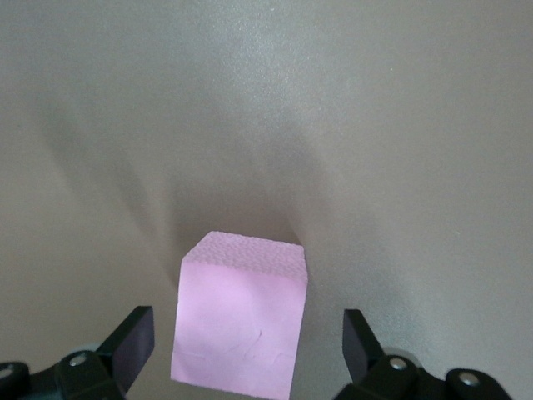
Right now, the pink block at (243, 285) is 2.8 centimetres from the gripper tips.
